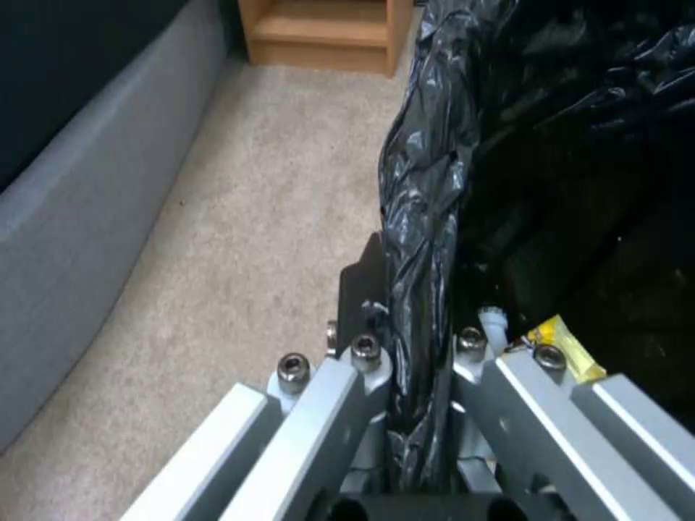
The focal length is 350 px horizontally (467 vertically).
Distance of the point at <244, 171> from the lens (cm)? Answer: Approximately 69.6 cm.
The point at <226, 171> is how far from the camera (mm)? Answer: Depth: 697 mm.
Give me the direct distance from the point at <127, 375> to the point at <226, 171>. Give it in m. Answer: Around 0.344 m.
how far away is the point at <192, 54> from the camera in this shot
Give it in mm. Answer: I'd estimate 725 mm.
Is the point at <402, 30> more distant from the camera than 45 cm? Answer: Yes.
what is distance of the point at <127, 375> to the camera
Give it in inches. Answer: Around 18.4 in.
